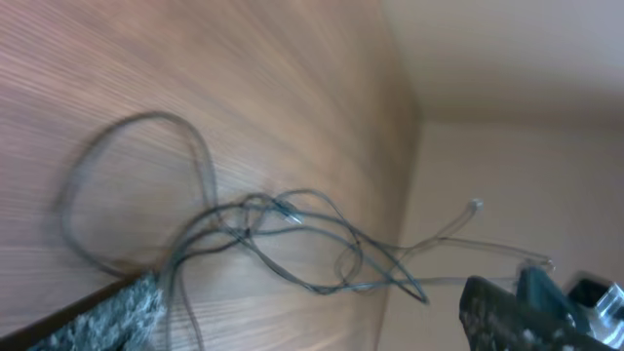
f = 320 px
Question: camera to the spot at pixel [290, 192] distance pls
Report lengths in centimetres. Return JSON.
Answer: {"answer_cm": 40.5}

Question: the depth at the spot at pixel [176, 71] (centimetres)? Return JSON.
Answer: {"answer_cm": 24.2}

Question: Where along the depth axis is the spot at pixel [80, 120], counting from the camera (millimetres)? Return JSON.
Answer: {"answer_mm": 191}

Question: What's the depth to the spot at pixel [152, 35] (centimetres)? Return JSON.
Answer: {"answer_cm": 22.1}

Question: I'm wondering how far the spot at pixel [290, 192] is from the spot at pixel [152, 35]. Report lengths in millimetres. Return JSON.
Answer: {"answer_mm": 235}

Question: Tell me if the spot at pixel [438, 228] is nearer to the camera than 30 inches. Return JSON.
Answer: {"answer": false}

